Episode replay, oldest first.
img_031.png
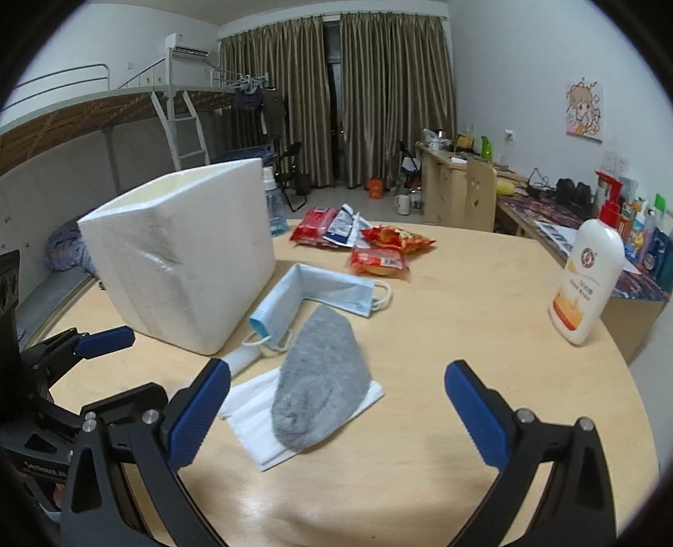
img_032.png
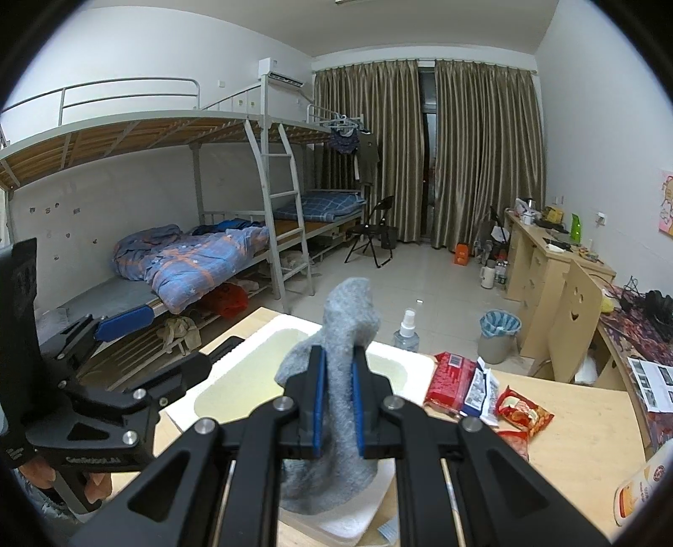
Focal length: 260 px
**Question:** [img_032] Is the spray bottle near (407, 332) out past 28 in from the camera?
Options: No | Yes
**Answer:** No

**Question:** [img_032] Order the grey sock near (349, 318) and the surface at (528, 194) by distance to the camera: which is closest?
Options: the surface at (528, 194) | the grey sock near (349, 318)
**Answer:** the grey sock near (349, 318)

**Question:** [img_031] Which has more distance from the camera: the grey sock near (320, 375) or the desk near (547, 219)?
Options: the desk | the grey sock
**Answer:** the desk

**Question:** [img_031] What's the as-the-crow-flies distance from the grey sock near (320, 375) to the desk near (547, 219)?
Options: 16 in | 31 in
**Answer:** 31 in

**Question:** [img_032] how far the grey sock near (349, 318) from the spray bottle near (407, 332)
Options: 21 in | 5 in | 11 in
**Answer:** 11 in

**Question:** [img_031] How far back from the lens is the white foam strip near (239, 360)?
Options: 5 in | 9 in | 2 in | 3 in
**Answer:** 9 in

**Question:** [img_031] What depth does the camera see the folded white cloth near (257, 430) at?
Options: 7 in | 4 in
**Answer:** 7 in

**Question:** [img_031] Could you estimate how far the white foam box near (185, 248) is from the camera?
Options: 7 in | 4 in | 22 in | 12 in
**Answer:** 7 in

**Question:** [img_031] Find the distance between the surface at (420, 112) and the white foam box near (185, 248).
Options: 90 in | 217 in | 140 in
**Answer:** 140 in

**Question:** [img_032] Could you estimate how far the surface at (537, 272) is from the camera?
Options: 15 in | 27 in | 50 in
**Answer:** 50 in

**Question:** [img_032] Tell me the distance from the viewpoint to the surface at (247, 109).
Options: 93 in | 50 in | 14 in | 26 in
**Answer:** 93 in

